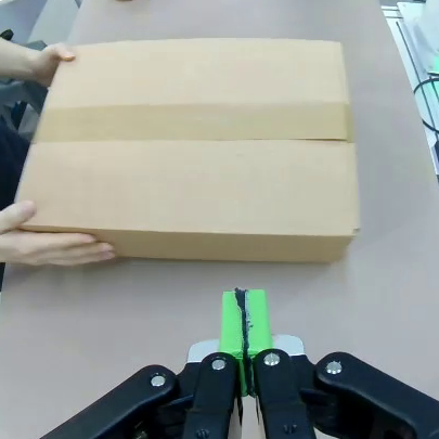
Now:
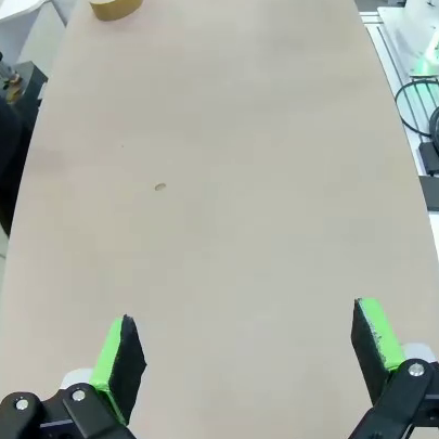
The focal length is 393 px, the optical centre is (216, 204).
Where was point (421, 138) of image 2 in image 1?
[436, 136]
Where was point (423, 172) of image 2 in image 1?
[438, 171]
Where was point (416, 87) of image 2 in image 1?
[434, 84]
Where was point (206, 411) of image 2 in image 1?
hidden
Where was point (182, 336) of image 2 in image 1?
[189, 327]
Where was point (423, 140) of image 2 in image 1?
out of view
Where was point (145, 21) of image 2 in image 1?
[162, 2]
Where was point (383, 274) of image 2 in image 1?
[397, 273]
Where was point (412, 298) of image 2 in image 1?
[425, 298]
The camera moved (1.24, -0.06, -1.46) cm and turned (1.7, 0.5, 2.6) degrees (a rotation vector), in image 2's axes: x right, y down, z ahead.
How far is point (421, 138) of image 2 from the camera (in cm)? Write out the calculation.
Match in image 1: (436, 136)
Lens distortion: too large to triangulate
Depth by eye ≈ 66.9 cm
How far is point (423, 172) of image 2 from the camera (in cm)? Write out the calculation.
Match in image 1: (438, 171)
Lens distortion: too large to triangulate
Depth by eye ≈ 63.3 cm
